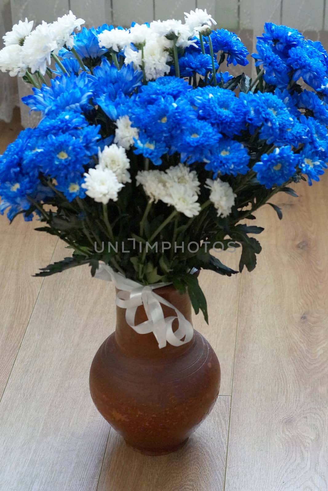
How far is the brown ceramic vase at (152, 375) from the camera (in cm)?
156.5
